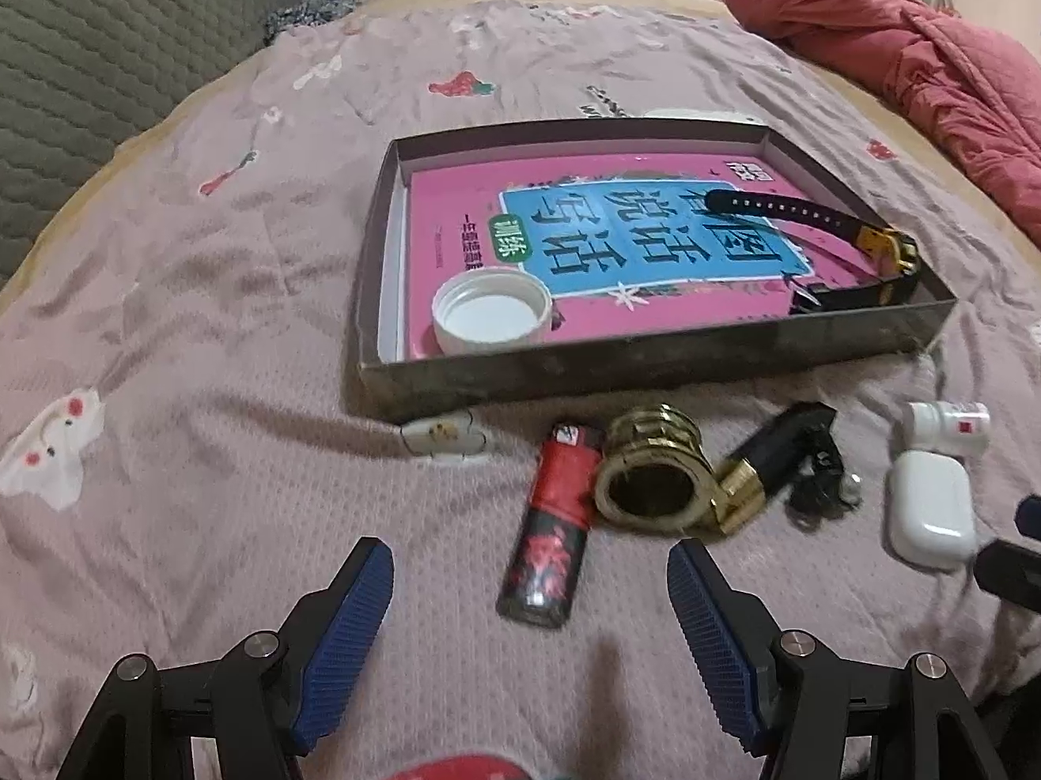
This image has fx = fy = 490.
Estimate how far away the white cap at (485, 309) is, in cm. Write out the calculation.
Actual span ≈ 5.0 cm
Edge pixels: (432, 314), (551, 305)
Span in pixels = √((551 − 432)² + (314 − 305)²) = 119 px
Depth = focal length × actual span ÷ span in pixels = 490 × 5.0 ÷ 119 = 20.6 cm
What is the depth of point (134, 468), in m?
0.163
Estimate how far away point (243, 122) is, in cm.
39.8
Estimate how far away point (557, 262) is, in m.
0.240
